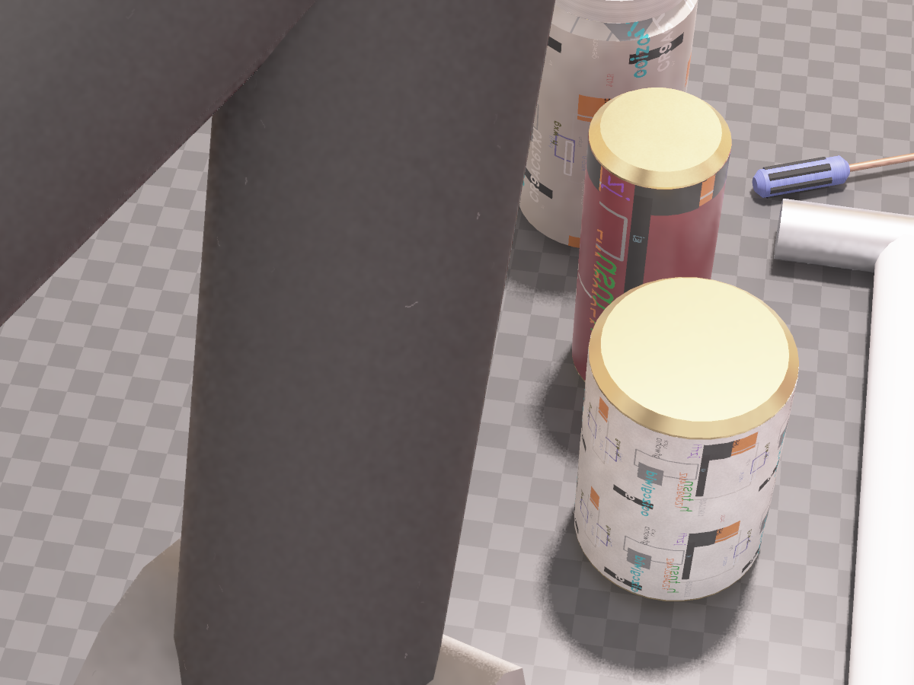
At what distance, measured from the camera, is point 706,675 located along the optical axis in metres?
0.731

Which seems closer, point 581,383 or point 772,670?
point 772,670

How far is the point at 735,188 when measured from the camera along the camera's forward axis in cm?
89.6

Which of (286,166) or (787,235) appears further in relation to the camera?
(787,235)

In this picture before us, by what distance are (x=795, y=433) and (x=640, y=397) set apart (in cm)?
15.1

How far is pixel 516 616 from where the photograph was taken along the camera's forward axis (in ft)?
2.453

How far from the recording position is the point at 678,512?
0.703 m

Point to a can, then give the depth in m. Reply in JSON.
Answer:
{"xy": [647, 199], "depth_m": 0.719}

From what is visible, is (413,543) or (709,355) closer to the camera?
(413,543)

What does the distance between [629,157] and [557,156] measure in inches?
4.42

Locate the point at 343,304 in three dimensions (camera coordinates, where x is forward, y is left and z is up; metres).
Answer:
(0.428, 0.025, 0.008)

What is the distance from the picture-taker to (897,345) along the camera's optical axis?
0.803 metres

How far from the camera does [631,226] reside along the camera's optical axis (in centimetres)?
73.2

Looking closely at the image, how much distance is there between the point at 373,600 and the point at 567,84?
0.363m

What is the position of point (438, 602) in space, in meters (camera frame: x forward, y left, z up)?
(0.501, 0.005, -0.066)

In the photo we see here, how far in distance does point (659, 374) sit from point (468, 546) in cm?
12.8

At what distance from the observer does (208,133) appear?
3.010 feet

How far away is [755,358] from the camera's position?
68.7cm
